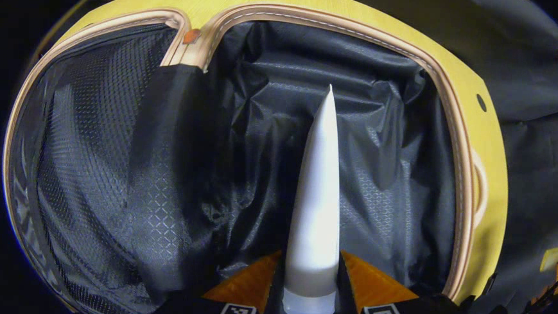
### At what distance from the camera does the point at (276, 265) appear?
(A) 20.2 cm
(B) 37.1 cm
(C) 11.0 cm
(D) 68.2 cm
(C)

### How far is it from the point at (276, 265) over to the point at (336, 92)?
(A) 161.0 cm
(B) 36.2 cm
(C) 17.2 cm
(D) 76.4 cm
(C)

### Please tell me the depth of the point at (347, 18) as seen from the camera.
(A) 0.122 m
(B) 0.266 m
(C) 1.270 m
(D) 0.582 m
(A)

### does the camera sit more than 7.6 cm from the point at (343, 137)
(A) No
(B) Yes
(B)

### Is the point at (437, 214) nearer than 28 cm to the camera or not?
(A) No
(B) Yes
(B)

